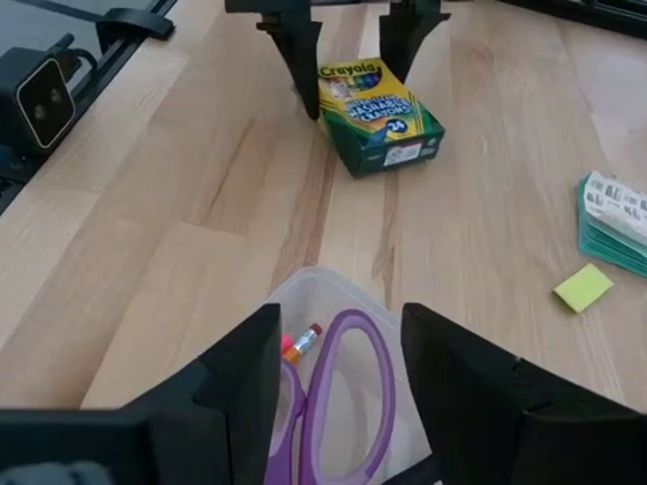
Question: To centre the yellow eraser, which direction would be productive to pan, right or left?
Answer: right

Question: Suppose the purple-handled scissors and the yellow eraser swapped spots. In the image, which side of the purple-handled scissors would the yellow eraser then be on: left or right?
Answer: left

